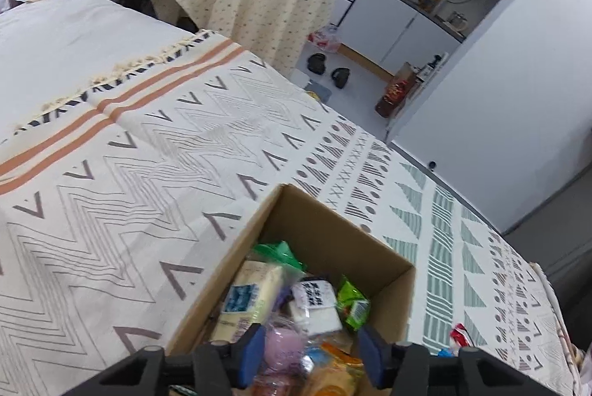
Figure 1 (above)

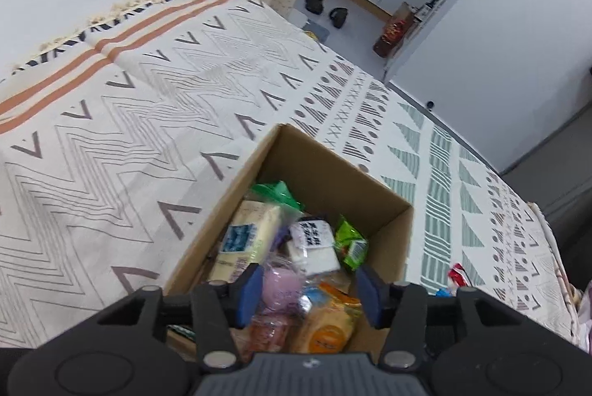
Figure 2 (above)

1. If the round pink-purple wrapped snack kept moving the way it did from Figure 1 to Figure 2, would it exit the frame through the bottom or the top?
the top
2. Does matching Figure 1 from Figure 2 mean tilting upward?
yes
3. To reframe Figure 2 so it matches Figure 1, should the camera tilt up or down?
up
